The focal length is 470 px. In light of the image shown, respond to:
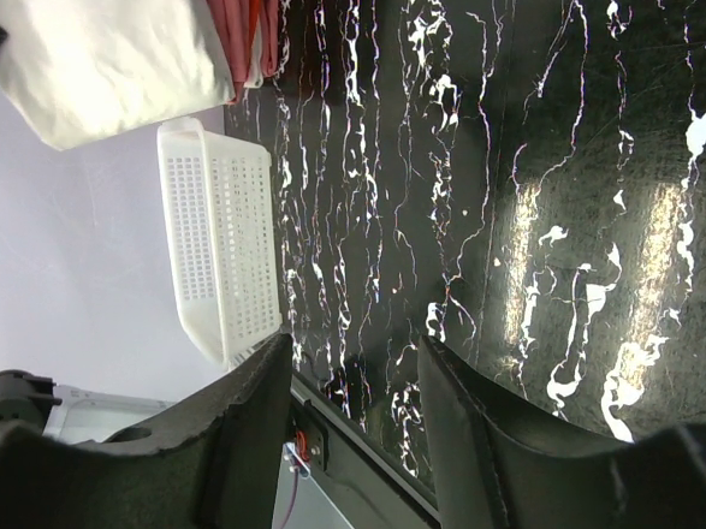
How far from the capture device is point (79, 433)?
536 millimetres

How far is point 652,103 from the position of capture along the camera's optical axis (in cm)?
25.1

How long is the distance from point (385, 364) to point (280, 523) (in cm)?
53.6

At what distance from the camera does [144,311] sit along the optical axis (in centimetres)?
87.8

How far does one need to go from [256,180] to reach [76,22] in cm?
26.6

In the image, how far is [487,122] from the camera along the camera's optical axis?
1.130ft

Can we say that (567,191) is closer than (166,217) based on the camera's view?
Yes

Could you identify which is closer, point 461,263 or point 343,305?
point 461,263

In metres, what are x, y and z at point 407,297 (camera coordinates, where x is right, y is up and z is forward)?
(0.053, -0.032, 0.456)

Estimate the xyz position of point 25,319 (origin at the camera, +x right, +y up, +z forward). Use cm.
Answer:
(-54.1, -9.1, 77.5)

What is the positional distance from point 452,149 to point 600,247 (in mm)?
142

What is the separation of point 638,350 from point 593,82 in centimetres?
16.1

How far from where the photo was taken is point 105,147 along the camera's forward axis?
77.5cm

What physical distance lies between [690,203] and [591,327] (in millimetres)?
95

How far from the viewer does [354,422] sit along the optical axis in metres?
0.584

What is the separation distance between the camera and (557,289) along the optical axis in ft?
1.034

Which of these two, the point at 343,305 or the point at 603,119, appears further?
the point at 343,305

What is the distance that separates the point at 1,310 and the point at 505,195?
0.800m

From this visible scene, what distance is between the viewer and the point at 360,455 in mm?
583

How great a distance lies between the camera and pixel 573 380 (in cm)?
31.5

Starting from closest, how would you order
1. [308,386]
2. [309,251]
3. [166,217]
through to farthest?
1. [309,251]
2. [308,386]
3. [166,217]

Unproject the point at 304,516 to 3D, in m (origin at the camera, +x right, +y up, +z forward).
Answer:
(-0.081, -0.424, 0.775)

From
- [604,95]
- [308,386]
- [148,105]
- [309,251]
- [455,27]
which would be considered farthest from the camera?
[308,386]
